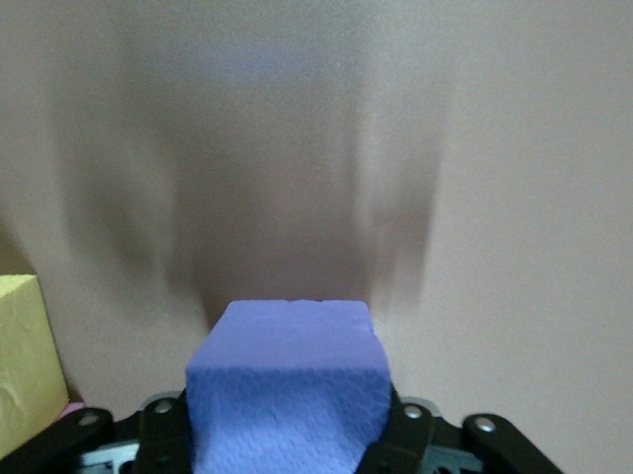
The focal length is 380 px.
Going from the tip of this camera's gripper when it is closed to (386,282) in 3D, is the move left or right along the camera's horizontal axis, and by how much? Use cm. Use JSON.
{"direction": "right", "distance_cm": 3.9}

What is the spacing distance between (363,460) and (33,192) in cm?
15.1

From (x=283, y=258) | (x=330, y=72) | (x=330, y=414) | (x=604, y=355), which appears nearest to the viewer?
(x=330, y=414)

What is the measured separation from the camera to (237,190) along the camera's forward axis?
5.88 inches

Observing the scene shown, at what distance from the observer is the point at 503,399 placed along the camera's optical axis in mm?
185

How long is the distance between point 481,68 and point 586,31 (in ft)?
0.13

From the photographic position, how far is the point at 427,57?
0.453 feet

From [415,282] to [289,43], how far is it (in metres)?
0.11

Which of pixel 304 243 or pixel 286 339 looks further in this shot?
pixel 304 243

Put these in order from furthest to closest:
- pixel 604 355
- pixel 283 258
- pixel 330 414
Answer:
pixel 604 355 → pixel 283 258 → pixel 330 414

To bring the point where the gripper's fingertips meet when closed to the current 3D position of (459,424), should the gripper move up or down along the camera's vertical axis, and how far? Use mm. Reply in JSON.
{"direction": "down", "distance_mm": 29}

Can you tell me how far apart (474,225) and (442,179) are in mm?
25

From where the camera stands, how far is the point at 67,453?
3.66 inches

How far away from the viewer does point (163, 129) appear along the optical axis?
0.14 meters

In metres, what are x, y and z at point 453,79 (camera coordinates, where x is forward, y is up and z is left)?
(0.141, 0.060, -0.049)

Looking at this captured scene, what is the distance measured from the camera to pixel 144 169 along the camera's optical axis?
14.6cm

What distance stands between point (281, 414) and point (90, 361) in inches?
4.21

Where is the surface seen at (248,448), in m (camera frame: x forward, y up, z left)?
(0.114, -0.062, 0.021)

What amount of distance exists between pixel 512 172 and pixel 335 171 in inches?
2.79

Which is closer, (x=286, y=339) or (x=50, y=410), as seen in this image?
(x=286, y=339)

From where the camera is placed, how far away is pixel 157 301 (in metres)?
0.16

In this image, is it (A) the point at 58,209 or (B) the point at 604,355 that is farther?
(B) the point at 604,355

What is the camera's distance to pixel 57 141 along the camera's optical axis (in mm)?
141

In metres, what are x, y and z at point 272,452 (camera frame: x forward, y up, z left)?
(0.114, -0.063, 0.014)

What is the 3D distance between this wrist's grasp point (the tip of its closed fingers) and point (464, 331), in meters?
0.08

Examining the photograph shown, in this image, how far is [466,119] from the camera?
145 millimetres

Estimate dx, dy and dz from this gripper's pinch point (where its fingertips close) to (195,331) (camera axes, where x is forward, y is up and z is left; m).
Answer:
(0.003, 0.023, 0.044)
